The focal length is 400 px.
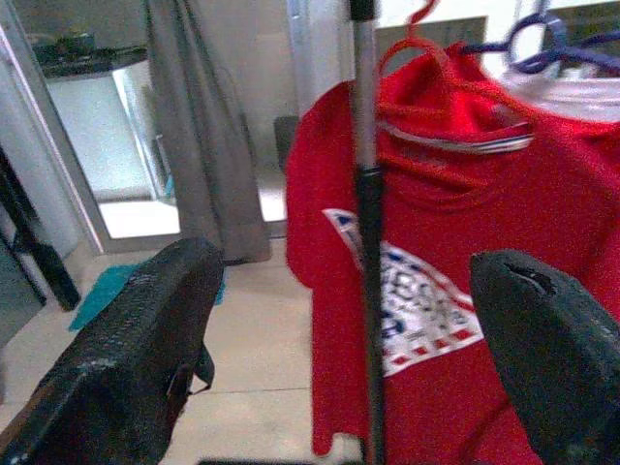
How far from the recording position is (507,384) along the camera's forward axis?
8.6 cm

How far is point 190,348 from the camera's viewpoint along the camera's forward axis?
0.071m

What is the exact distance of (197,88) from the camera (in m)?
1.077

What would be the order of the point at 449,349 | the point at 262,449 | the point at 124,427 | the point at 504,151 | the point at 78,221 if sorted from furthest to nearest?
the point at 78,221 > the point at 262,449 > the point at 449,349 > the point at 504,151 > the point at 124,427

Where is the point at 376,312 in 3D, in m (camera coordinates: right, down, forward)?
(0.066, 0.085, 0.413)

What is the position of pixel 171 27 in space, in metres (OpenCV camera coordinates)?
(-0.363, -0.524, 1.012)

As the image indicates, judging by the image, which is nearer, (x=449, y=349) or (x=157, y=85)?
(x=449, y=349)

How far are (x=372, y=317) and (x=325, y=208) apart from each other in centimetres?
12.4

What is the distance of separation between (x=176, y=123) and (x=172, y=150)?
0.090 m

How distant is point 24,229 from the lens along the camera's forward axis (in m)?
1.186

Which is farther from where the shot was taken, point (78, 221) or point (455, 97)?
point (78, 221)

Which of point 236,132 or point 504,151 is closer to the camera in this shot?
point 504,151

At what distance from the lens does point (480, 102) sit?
324 mm

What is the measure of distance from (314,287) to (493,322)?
1.287 feet

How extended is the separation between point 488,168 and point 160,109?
3.419ft

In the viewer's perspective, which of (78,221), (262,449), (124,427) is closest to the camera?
(124,427)

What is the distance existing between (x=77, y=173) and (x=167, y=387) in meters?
1.578

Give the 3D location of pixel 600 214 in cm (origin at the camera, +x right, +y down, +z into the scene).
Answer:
(16.8, -1.0, 23.0)

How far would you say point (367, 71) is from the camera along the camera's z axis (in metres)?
0.286

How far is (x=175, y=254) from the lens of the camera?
0.276 feet

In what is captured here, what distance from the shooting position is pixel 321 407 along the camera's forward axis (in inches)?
23.07

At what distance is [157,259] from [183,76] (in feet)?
3.668

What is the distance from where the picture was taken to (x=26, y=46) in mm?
1225
